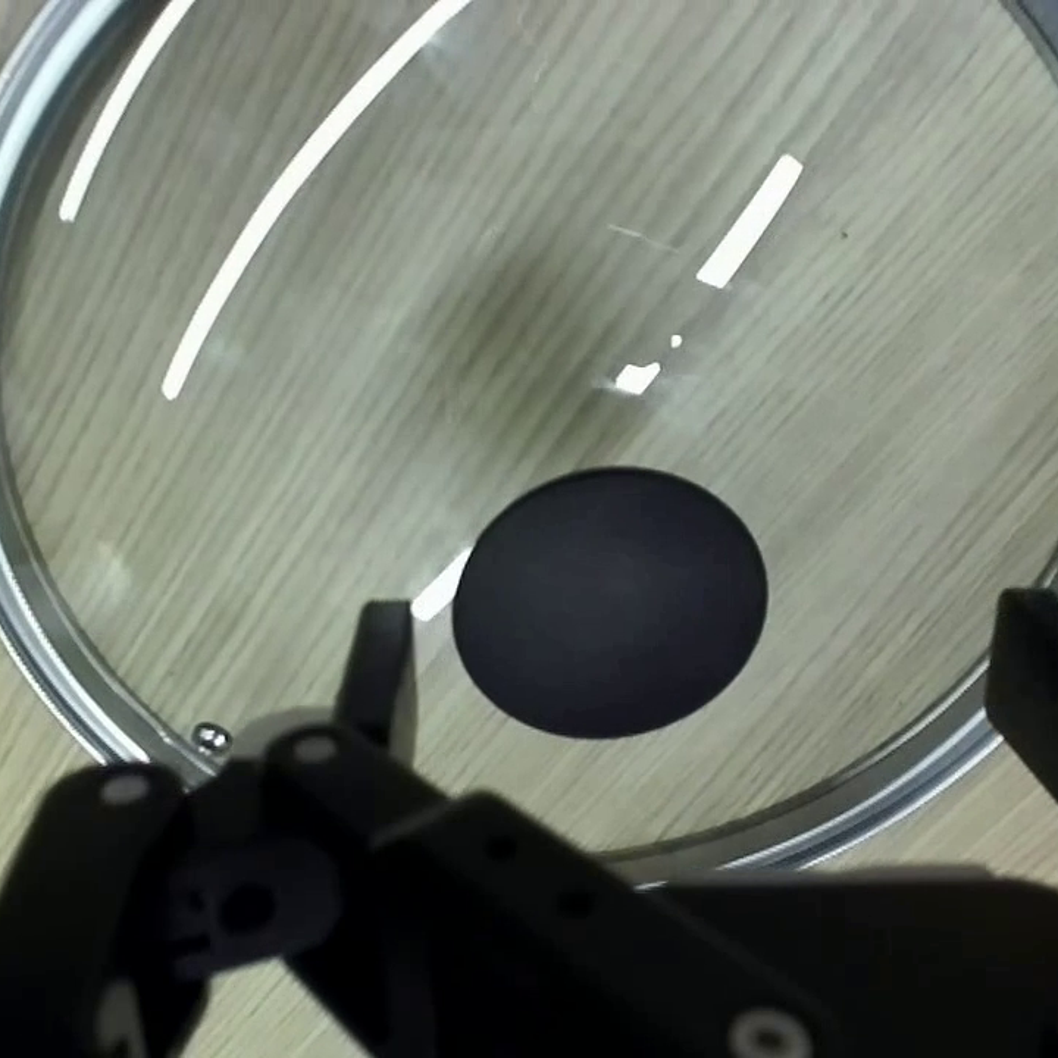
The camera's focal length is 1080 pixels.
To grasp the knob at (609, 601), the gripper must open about 5.7 cm.
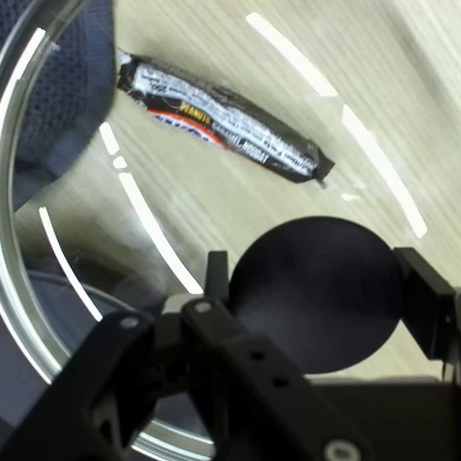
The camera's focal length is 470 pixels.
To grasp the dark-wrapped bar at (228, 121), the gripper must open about 3.1 cm.
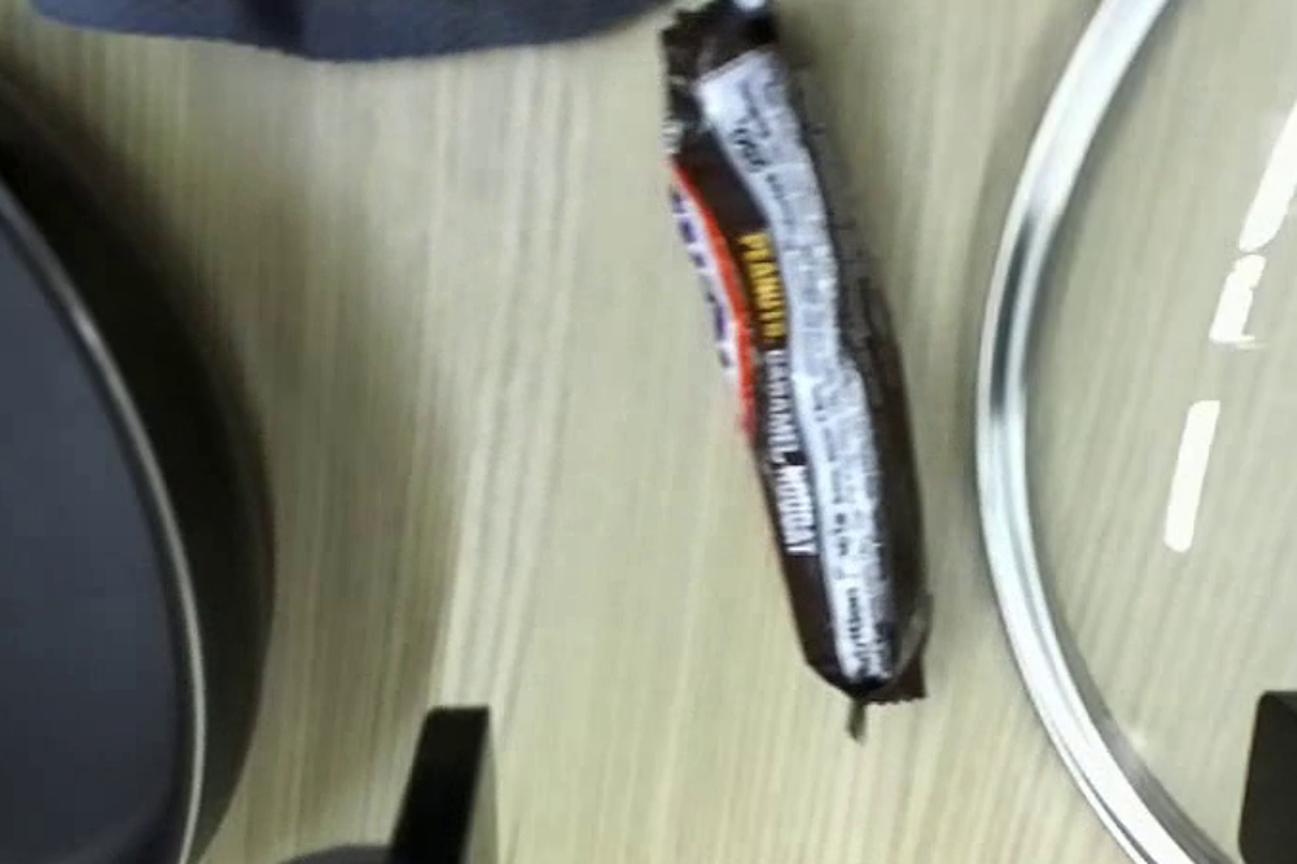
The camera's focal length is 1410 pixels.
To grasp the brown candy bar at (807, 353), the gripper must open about 3.2 cm.
